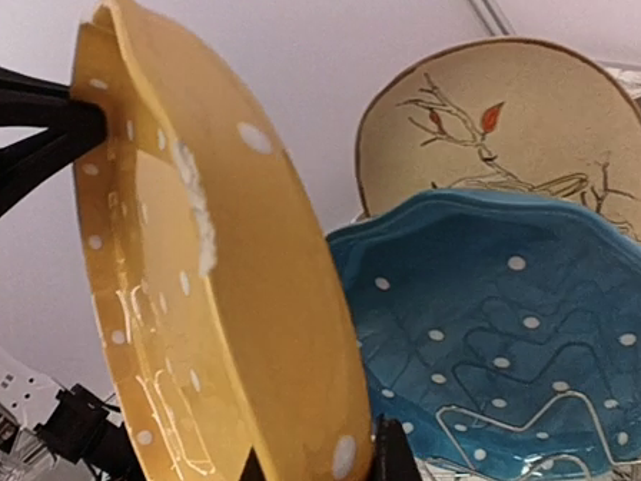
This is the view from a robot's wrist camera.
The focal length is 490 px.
In this photo, of pixel (122, 79) and the blue dotted plate near (507, 345), the more distant one is the blue dotted plate near (507, 345).
Along the camera's viewing axis, pixel (160, 448) is 20.6 cm out.
When pixel (183, 398) and pixel (541, 186) are compared by distance to the camera, the closer is pixel (183, 398).
